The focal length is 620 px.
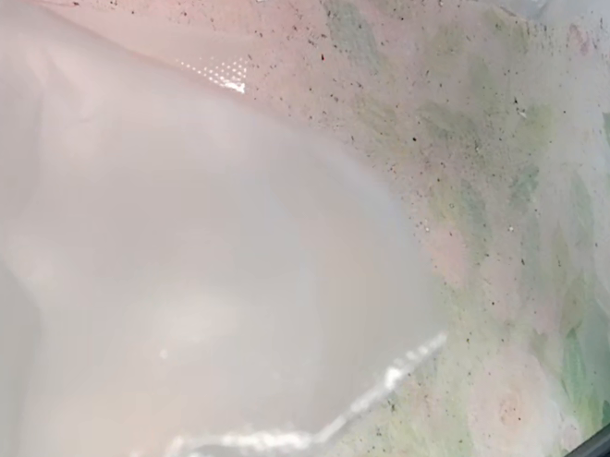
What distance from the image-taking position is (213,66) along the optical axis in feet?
0.97

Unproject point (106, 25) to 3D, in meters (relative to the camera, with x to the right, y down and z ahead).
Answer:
(-0.088, -0.084, 0.260)

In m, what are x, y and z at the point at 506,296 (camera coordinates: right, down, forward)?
(0.123, 0.041, 0.451)

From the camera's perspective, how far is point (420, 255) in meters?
0.39

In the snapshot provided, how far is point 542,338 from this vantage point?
47.7 centimetres

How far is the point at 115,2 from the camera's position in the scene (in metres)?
0.26

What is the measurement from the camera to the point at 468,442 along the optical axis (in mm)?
416

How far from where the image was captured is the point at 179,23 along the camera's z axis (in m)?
0.29

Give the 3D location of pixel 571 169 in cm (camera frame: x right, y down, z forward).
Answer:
(18.8, -4.2, 51.7)

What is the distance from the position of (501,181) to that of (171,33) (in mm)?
260

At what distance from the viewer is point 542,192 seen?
48.8cm

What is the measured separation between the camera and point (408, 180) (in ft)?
1.28

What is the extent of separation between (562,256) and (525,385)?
9.7 cm

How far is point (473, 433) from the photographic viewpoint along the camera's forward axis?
420 mm
